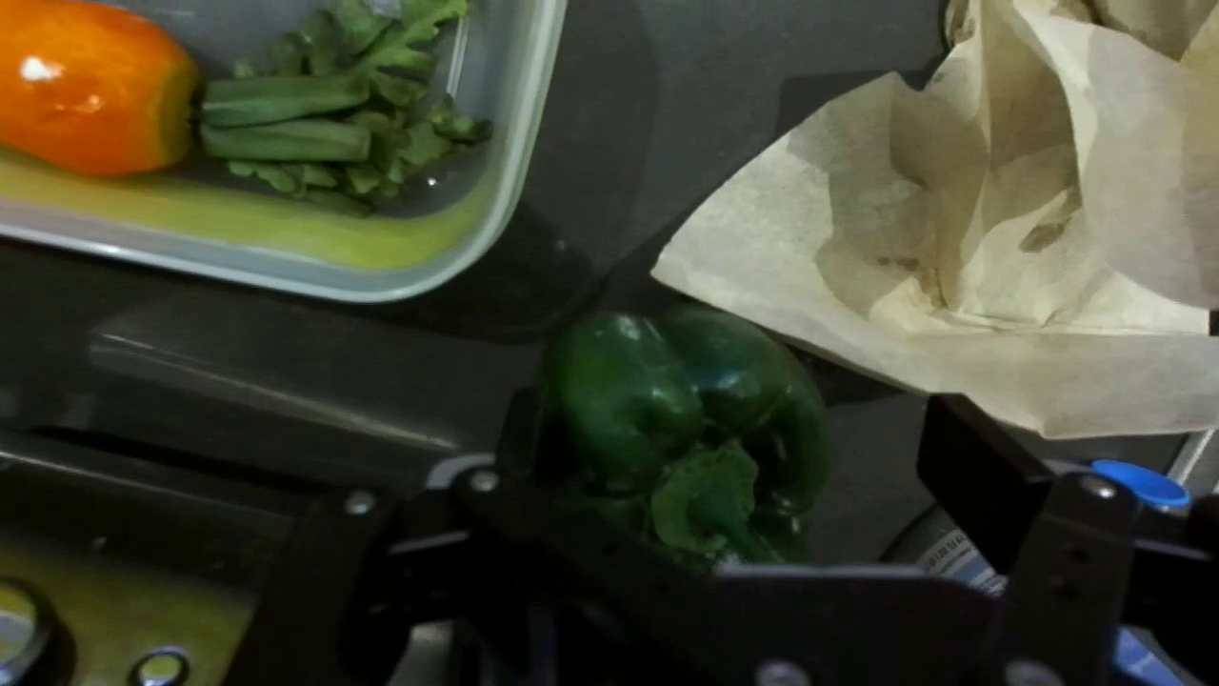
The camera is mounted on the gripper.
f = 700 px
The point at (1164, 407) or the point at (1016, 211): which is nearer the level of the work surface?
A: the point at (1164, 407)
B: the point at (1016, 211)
B
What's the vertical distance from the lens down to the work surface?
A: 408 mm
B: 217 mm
B
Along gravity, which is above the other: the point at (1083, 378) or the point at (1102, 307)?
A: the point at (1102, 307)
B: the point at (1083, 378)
B
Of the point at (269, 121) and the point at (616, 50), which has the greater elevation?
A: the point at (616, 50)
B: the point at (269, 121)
B
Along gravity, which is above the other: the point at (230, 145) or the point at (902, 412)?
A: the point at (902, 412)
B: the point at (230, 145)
B
